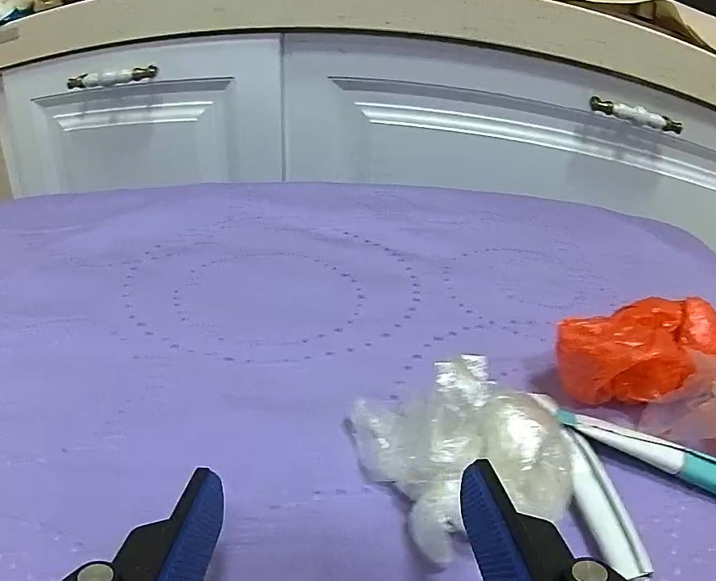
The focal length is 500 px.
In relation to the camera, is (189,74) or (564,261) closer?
(564,261)

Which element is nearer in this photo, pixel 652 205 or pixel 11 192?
pixel 652 205

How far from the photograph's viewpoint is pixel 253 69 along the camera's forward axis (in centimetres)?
49.7

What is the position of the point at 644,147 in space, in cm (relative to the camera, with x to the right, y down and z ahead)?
(33.8, -18.0, 50.6)

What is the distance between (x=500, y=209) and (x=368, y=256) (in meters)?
0.13

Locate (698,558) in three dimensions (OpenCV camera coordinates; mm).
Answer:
(132, 96, 135)

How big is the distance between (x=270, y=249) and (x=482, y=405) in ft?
0.61

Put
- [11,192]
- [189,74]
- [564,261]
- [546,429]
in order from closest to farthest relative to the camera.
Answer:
[546,429], [564,261], [189,74], [11,192]

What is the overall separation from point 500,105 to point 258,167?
0.28 meters

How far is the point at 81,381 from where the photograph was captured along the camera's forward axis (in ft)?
0.64

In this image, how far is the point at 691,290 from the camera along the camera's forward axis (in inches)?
11.59

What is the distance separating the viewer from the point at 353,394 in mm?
201

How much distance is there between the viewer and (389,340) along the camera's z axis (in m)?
0.23

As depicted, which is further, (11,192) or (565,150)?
(11,192)

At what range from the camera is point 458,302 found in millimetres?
261

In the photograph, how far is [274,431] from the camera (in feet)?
0.60

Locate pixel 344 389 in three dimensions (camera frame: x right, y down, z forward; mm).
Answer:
(-5, 41, 203)

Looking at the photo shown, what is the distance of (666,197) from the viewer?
53.1 cm

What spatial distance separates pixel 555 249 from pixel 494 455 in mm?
214

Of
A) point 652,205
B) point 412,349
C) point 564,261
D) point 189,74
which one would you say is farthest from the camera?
point 652,205

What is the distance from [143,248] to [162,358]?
11.2 centimetres

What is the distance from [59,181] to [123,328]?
0.48m

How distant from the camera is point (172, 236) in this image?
308 millimetres
